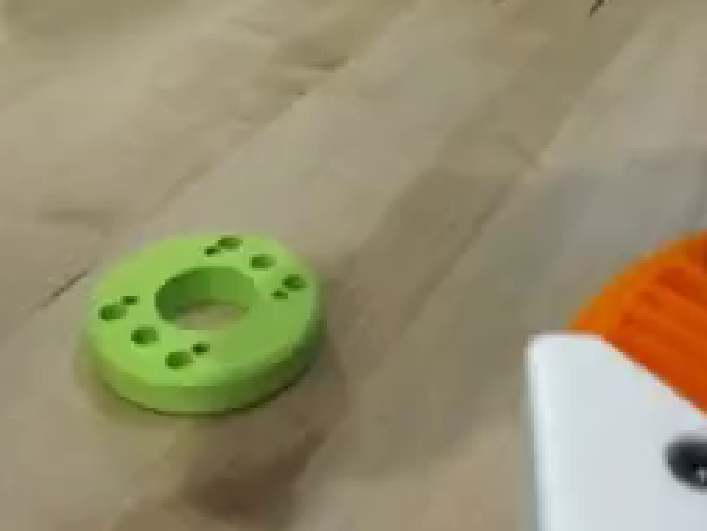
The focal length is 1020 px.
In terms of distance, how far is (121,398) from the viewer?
0.39 metres

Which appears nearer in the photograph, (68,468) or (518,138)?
(68,468)

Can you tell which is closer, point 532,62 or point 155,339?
point 155,339

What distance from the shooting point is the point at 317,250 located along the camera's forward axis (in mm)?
458

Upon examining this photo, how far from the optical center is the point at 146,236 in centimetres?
46.7

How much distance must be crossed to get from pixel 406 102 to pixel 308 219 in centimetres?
12.1

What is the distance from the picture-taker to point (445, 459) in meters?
0.36

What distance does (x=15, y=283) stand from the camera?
44.2 centimetres

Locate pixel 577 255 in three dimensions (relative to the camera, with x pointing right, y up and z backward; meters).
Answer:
(0.101, 0.004, -0.452)

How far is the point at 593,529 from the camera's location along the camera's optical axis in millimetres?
104

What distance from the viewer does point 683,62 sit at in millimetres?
598

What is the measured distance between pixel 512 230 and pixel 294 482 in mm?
170

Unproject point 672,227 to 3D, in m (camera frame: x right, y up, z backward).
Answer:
(0.151, 0.018, -0.468)

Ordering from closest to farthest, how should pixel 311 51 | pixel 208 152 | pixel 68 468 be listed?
pixel 68 468, pixel 208 152, pixel 311 51

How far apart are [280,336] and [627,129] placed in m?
0.25

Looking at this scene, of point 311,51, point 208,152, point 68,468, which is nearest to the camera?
point 68,468

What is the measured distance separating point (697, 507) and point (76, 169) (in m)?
0.44

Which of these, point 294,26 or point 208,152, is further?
point 294,26

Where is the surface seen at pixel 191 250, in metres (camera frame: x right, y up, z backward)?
(-0.065, 0.007, -0.426)

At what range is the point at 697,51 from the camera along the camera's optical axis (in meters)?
0.61

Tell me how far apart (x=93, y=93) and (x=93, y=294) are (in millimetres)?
196

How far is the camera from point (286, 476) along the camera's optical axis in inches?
14.12

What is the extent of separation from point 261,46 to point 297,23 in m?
0.04
